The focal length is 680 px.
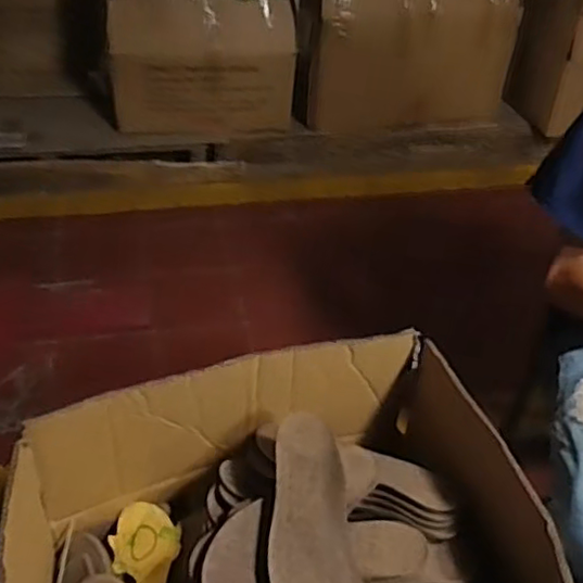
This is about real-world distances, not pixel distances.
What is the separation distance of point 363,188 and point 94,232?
0.84 m

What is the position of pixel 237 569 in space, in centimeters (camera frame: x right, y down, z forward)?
(-5.6, 28.9, 70.3)

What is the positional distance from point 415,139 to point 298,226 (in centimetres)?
51.2

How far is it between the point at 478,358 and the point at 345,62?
0.94 metres

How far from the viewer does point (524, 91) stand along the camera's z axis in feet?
7.00

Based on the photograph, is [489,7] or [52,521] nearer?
[52,521]

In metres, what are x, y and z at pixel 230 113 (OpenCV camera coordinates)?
(-0.175, -0.511, 1.972)

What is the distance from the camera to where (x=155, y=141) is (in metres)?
1.94

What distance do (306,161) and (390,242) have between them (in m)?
0.37

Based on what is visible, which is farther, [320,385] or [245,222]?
[245,222]

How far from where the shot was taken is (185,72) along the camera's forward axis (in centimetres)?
188.3

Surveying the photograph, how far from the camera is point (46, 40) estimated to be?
209.7cm

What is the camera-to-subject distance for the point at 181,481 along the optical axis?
909mm

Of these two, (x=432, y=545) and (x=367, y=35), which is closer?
(x=432, y=545)

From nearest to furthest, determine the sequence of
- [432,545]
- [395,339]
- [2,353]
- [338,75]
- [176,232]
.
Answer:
[432,545] < [395,339] < [2,353] < [176,232] < [338,75]

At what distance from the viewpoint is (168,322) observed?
5.000 feet

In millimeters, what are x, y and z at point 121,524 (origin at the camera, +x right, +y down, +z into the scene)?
(-222, 304, 879)

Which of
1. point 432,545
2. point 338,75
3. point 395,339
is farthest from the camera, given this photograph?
point 338,75

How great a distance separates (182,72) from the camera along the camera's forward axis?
6.168ft

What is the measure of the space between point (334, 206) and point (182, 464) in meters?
1.16

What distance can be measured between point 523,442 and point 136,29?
138.6cm

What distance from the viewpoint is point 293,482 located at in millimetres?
751

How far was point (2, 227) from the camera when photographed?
5.956ft
